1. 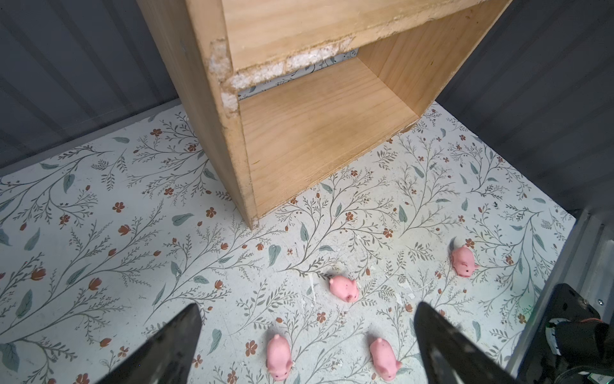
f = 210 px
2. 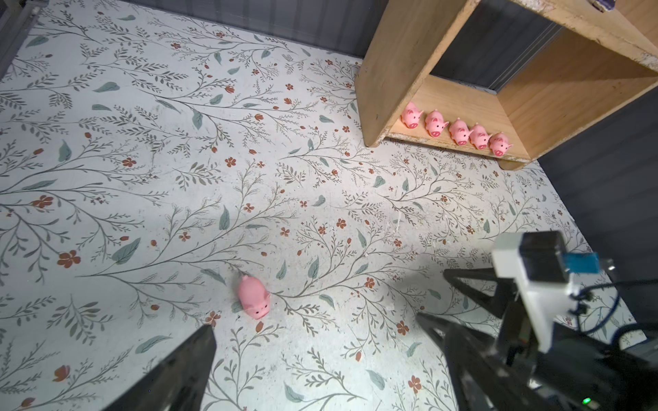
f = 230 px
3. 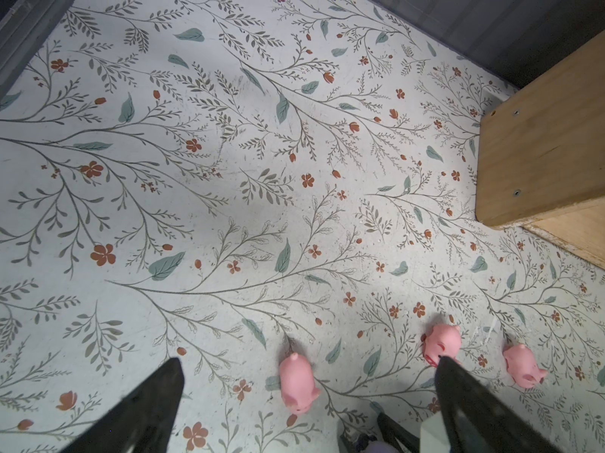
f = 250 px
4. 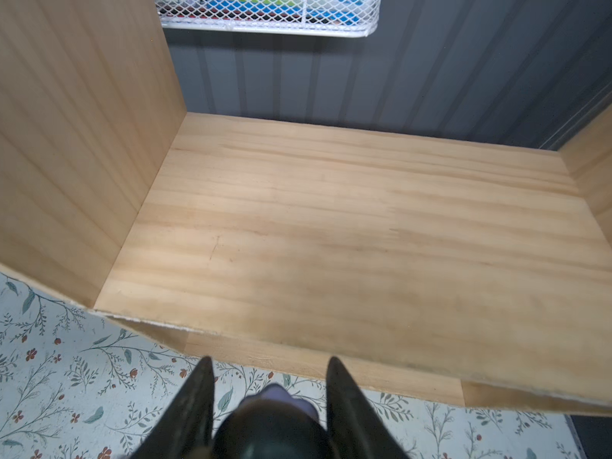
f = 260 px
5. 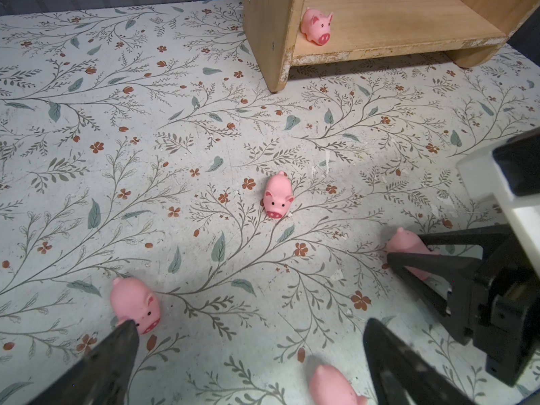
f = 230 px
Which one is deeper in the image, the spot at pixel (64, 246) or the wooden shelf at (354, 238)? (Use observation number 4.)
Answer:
wooden shelf at (354, 238)
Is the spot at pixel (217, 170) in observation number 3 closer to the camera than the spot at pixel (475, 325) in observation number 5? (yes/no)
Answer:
No
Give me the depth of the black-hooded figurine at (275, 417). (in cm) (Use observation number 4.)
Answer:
6.6
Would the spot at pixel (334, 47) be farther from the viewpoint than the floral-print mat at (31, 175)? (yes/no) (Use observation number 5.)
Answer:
Yes
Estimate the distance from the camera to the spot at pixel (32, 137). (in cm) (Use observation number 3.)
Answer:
23.2
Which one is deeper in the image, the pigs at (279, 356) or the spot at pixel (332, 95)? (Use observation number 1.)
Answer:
spot at pixel (332, 95)
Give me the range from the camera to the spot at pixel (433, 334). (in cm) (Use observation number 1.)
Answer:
8.1
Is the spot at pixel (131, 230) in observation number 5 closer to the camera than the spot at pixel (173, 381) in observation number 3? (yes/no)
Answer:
No
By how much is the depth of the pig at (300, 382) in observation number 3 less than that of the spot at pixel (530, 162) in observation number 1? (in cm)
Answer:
29.7
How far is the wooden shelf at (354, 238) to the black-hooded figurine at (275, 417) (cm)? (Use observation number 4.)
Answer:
15.4
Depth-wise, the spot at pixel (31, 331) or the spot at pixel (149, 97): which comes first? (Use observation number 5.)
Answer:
spot at pixel (31, 331)
